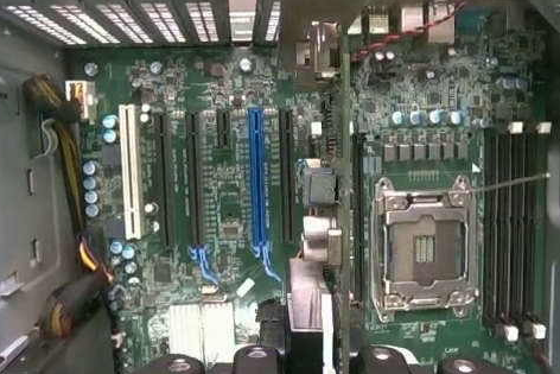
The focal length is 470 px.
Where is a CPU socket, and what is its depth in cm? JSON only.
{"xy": [421, 229], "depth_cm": 32.7}
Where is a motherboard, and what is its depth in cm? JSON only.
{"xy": [205, 144], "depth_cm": 31.3}
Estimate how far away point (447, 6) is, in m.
0.29
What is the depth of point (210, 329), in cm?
31.8
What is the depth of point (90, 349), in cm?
26.3
